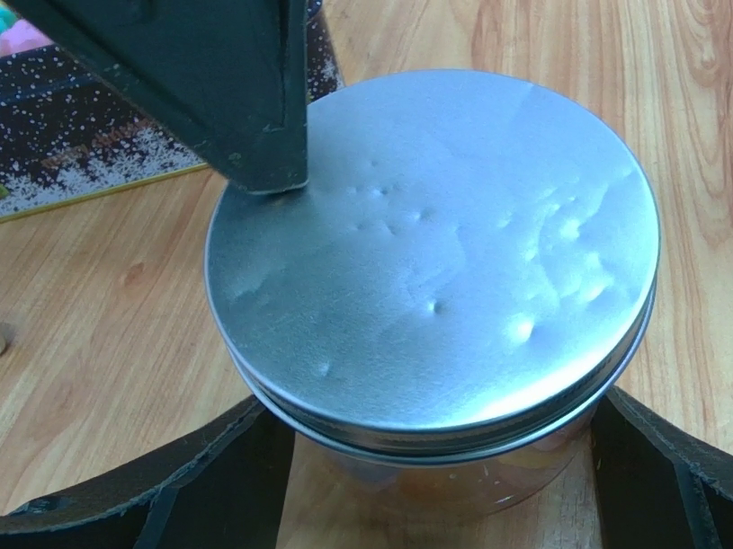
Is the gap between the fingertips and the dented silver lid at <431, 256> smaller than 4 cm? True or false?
False
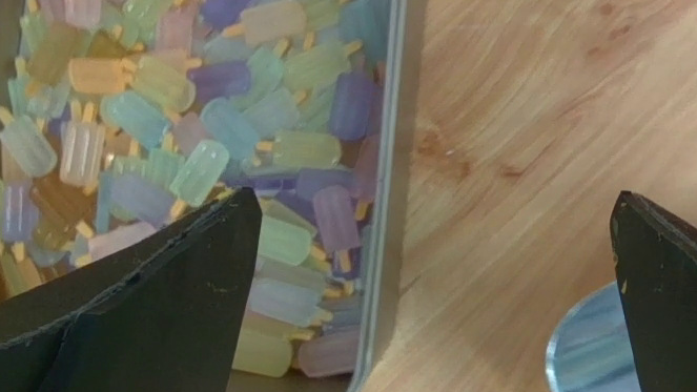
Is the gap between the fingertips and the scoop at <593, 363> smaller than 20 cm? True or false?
True
